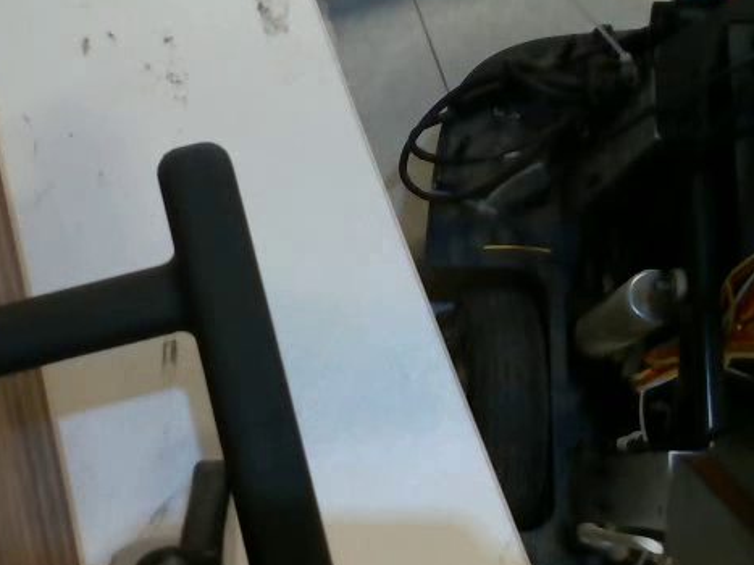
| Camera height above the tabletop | 258 mm. |
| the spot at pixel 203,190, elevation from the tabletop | 83 mm. |
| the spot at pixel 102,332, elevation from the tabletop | 76 mm. |
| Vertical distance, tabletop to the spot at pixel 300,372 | 0 mm. |
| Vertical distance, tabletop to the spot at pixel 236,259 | 83 mm. |
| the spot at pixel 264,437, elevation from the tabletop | 81 mm. |
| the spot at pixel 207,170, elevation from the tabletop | 83 mm. |
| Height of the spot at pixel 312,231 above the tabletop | 0 mm. |
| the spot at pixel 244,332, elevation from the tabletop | 82 mm. |
